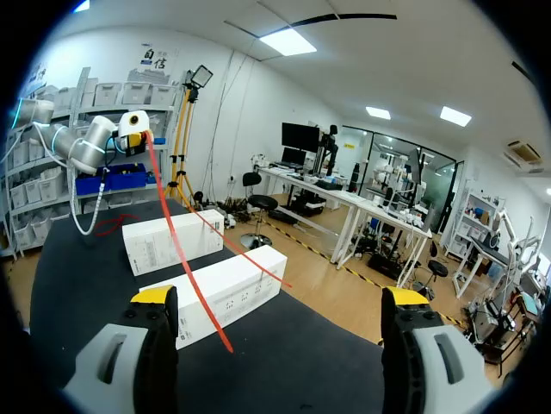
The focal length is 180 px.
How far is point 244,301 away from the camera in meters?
0.300

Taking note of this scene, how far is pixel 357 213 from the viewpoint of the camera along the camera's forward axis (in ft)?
5.444

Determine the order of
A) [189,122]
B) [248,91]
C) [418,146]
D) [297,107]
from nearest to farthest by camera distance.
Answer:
[189,122] < [248,91] < [297,107] < [418,146]

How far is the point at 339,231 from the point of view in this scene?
280.0 centimetres

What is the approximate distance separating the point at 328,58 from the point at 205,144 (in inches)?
91.76

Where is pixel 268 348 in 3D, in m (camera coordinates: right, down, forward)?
(-0.021, 0.245, 0.257)

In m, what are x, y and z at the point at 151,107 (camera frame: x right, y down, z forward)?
(-1.292, -1.041, 1.263)

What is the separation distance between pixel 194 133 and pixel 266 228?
169.5cm

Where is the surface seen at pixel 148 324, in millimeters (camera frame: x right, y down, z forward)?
(-53, 45, 47)

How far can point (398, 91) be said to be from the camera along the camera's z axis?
220.2cm

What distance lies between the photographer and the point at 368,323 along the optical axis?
3.732 ft

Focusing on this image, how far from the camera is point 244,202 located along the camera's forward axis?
292.9cm

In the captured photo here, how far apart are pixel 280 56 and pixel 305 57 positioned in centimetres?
42.0

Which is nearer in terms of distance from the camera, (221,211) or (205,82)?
(205,82)

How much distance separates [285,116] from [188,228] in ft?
11.953

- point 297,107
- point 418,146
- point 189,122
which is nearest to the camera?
point 189,122

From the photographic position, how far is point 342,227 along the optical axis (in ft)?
9.813

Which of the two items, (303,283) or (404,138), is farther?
(404,138)

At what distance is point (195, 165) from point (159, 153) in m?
0.612

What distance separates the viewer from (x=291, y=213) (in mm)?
2666

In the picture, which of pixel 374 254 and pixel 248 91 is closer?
pixel 374 254

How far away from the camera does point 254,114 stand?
112.20 inches

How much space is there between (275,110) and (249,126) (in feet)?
2.349
